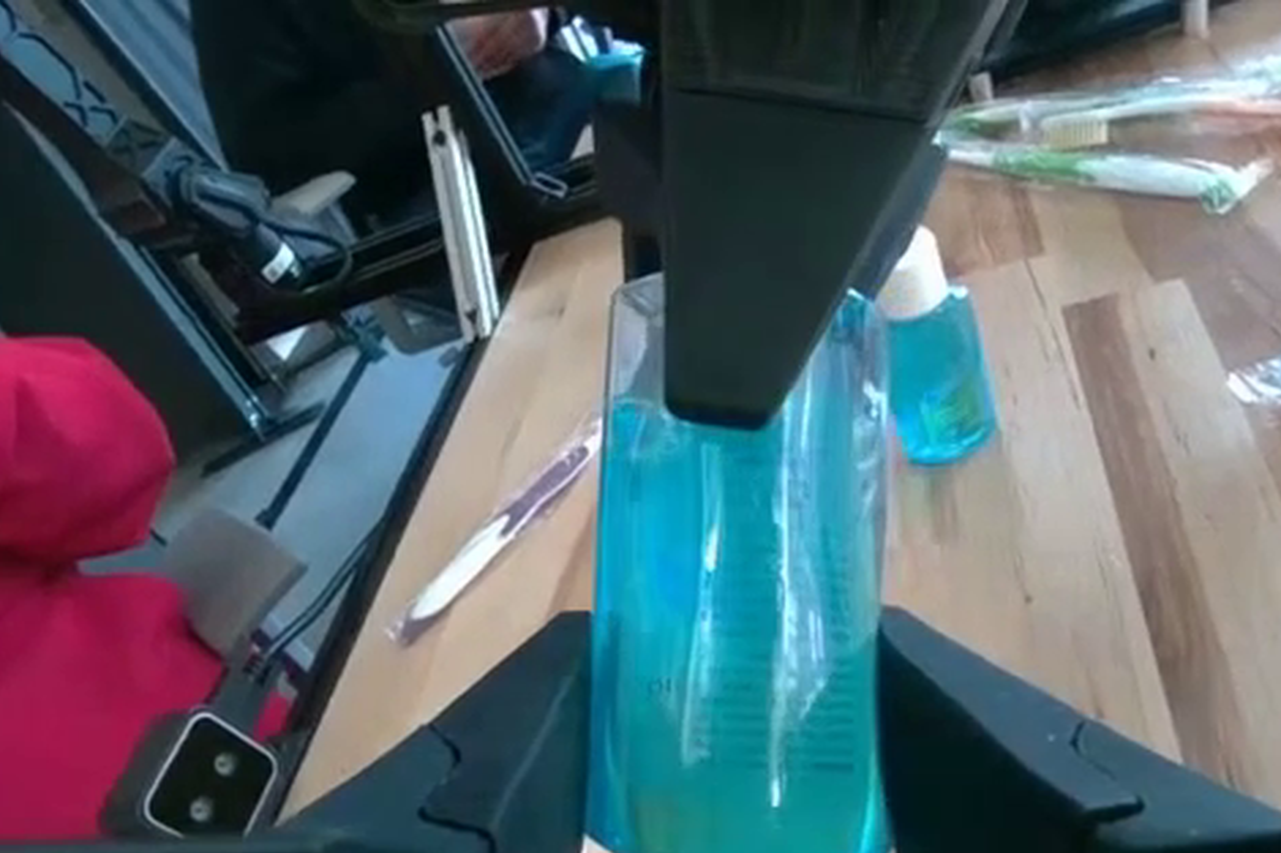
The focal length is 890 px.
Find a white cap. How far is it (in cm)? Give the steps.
Position in the image: (917, 287)
Opposite edges: (898, 321), (938, 253)
Size in pixels = sqrt((938 - 898)**2 + (321 - 253)**2) = 79 px
Physical size ~ 2.3 cm
Depth = focal length * physical size / size in pixels = 890 * 2.3 / 79 = 25.9 cm
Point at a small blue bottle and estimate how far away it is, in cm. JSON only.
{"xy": [941, 391], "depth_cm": 29.5}
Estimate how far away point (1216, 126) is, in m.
0.381
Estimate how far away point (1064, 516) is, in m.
0.282
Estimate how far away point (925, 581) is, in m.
0.288
